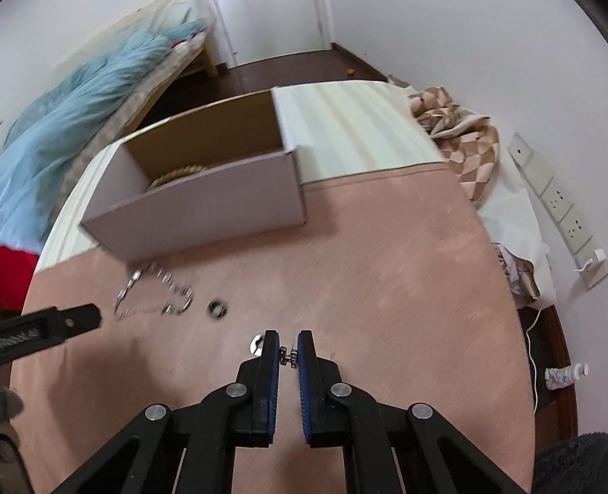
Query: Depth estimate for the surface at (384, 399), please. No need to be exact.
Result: 5 inches
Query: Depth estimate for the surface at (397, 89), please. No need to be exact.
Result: 15 inches
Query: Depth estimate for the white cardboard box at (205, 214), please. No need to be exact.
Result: 7 inches
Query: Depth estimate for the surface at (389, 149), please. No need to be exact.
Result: 10 inches
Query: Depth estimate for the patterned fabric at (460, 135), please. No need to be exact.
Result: 23 inches
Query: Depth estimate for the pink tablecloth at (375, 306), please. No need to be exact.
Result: 7 inches
